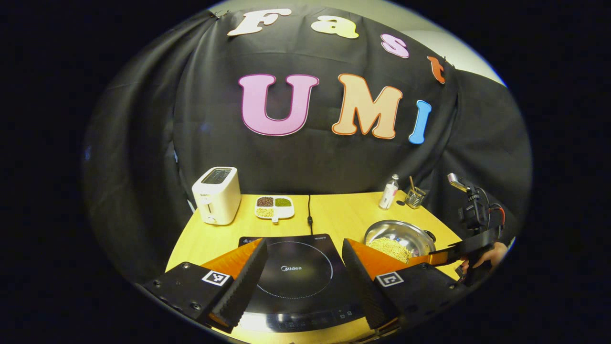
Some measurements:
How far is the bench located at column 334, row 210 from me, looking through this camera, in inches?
24.5 inches

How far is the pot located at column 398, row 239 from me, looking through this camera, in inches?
15.7 inches

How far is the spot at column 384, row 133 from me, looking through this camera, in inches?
23.4 inches

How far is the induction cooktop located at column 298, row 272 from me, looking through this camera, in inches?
11.3 inches

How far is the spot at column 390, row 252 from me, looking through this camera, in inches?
13.8 inches

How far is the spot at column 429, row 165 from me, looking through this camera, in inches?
29.7 inches

